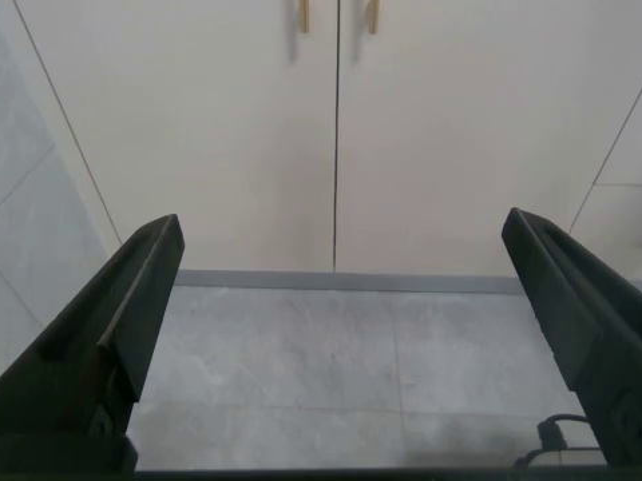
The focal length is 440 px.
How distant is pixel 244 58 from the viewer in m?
0.582

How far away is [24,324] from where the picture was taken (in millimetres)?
641

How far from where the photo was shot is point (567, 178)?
2.314ft

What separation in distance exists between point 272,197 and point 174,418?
0.463m

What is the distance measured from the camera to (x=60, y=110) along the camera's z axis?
25.45 inches

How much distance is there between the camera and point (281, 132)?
66.3cm

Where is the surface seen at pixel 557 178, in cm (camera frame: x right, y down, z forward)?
(37.9, -10.0, 70.6)

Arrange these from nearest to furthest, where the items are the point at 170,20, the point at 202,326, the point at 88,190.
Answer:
1. the point at 170,20
2. the point at 88,190
3. the point at 202,326

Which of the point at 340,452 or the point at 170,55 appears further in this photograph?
the point at 340,452

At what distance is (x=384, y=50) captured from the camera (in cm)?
56.9

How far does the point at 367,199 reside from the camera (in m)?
0.752

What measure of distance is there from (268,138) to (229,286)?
0.473 m

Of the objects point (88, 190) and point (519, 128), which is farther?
point (88, 190)

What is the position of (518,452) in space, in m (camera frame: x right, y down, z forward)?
(0.349, 0.375, 0.768)

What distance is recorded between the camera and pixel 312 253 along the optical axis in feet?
2.811

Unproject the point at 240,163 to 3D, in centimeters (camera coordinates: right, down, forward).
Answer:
(-13.1, -12.5, 70.7)

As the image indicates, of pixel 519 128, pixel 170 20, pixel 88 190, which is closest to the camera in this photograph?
pixel 170 20

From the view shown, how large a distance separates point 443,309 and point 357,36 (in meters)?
0.636

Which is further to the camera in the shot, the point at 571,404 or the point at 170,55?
the point at 571,404

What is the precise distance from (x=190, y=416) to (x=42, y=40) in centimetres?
66.4

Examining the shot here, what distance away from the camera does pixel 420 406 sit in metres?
0.827

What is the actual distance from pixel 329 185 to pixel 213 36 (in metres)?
0.286

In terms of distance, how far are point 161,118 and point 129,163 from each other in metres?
0.115
